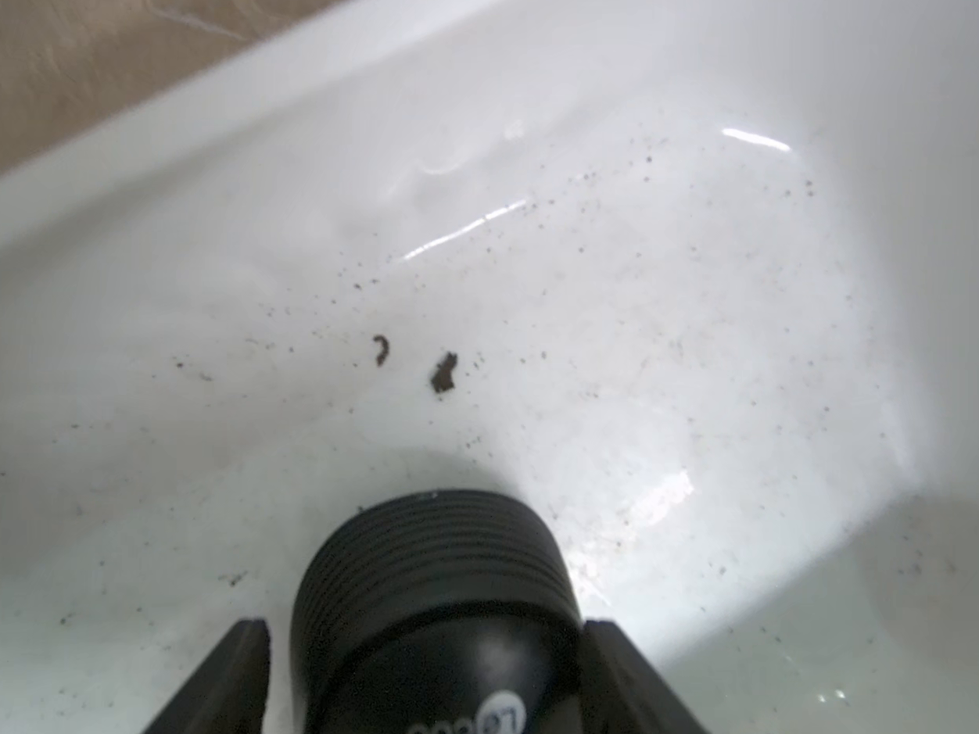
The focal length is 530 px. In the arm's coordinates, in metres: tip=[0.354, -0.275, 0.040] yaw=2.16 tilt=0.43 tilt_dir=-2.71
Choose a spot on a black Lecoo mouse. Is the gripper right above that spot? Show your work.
Black Lecoo mouse: pixel (436, 560)
Spot straight below the gripper: (430, 646)
Offset right in the picture ≈ 0.000 m
Offset up in the picture ≈ 0.017 m
Picture right, in the arm's axes = (cos(yaw), sin(yaw)) = (cos(2.16), sin(2.16)) = (-0.556, 0.831)
Picture up, in the arm's axes = (-sin(yaw), cos(yaw)) = (-0.831, -0.556)
Move = offset right * picture right + offset up * picture up = 0.000 * (-0.556, 0.831) + 0.017 * (-0.831, -0.556) = (-0.014, -0.009) m
New position = tip + move = (0.354, -0.275) + (-0.014, -0.009) = (0.340, -0.284) m
Distance to move = sqrt((-0.014)^2 + (-0.009)^2) = 0.017 m
Lined up (within 0.02 m)? 0.017 < 0.02, so yes
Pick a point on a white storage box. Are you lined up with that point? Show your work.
White storage box: pixel (596, 284)
Spot straight below the gripper: (430, 646)
Offset right in the picture ≈ 0.036 m
Offset up in the picture ≈ 0.063 m
Picture right, in the arm's axes = (cos(yaw), sin(yaw)) = (cos(2.16), sin(2.16)) = (-0.556, 0.831)
Picture up, in the arm's axes = (-sin(yaw), cos(yaw)) = (-0.831, -0.556)
Move = offset right * picture right + offset up * picture up = 0.036 * (-0.556, 0.831) + 0.063 * (-0.831, -0.556) = (-0.072, -0.005) m
New position = tip + move = (0.354, -0.275) + (-0.072, -0.005) = (0.282, -0.280) m
Distance to move = sqrt((-0.072)^2 + (-0.005)^2) = 0.072 m
Lined up (within 0.02 m)? 0.072 >= 0.02, so no
